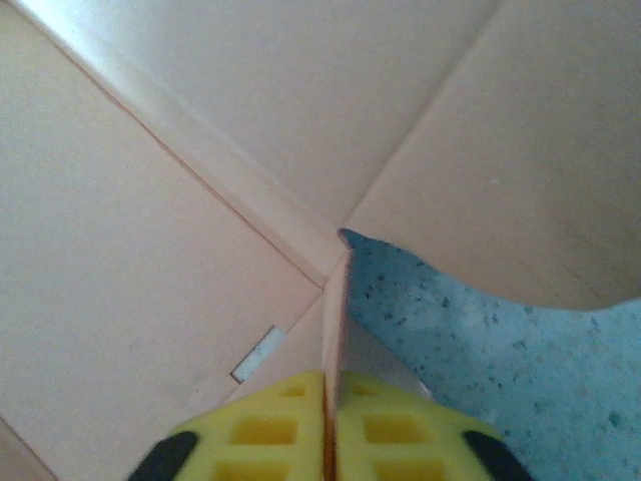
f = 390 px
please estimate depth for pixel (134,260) 0.122 m
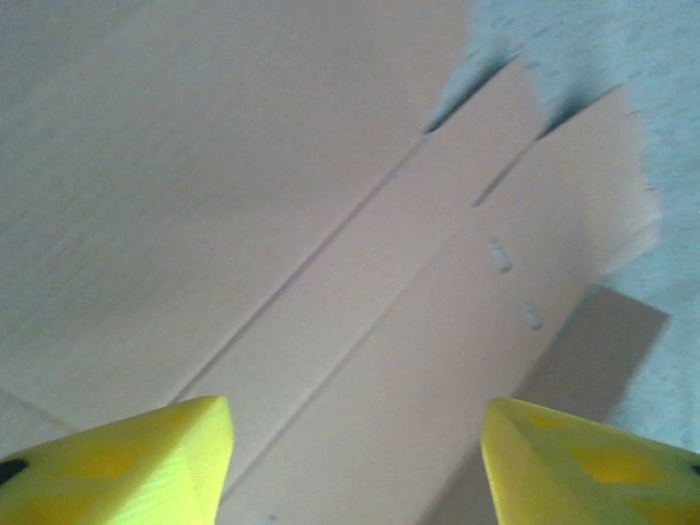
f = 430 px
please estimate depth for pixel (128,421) 0.077 m
